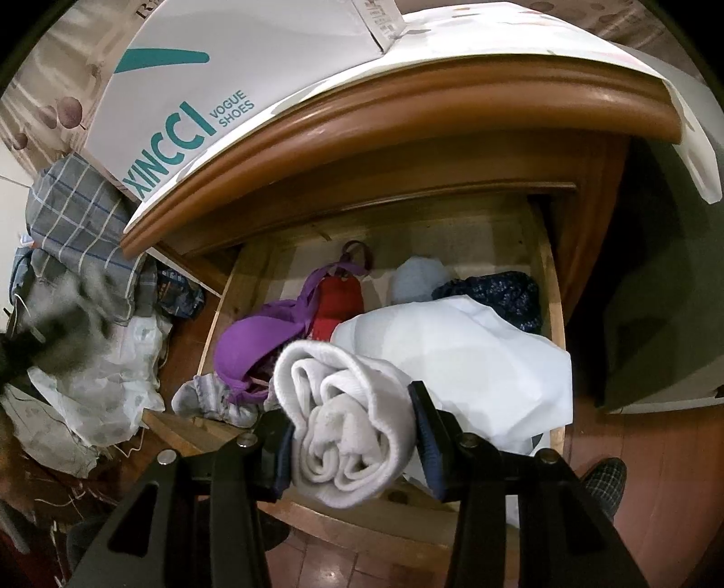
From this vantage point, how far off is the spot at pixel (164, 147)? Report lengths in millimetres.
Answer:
about 157 mm
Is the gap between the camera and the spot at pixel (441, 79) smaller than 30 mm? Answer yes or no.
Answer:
no
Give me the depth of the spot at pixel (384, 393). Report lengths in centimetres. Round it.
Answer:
about 9 cm
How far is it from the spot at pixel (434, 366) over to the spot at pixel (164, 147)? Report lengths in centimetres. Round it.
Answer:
about 27 cm
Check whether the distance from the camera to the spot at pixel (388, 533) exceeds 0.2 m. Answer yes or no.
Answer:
no
